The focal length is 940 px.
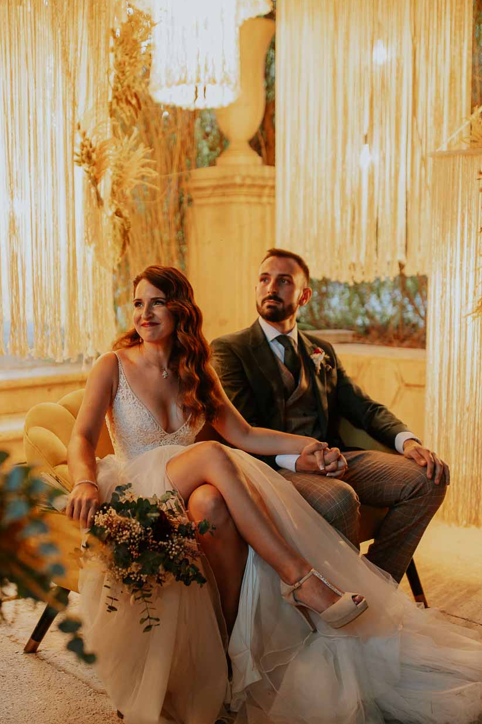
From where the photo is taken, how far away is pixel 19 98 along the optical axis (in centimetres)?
280

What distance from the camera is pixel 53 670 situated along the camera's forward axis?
258 cm

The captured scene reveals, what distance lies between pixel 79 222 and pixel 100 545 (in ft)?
4.24

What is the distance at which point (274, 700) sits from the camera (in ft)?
7.44

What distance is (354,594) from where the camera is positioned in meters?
2.38

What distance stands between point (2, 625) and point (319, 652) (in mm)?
1085

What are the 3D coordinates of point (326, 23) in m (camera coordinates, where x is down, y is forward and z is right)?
(-1.19, 3.35, 0.30)

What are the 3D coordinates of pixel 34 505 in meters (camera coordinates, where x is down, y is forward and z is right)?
(0.22, 1.40, -0.31)

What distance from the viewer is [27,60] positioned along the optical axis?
2786mm

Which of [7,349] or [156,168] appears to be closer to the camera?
[7,349]

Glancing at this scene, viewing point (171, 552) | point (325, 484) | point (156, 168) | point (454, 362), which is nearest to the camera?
point (171, 552)

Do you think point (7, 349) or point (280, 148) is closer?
point (7, 349)

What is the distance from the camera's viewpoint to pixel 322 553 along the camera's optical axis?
8.25ft

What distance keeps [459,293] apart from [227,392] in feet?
2.97

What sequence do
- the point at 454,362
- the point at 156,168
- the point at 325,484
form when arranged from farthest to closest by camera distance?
1. the point at 156,168
2. the point at 454,362
3. the point at 325,484

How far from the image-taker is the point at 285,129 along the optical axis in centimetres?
357

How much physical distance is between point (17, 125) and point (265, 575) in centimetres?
153

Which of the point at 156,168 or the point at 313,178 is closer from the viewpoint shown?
the point at 313,178

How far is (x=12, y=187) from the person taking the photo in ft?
9.35

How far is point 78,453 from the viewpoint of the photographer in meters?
2.55

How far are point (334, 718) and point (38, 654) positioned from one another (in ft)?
3.12

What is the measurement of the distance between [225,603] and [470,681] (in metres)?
0.64

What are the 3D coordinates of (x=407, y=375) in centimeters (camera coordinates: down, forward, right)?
(7, 443, 78)
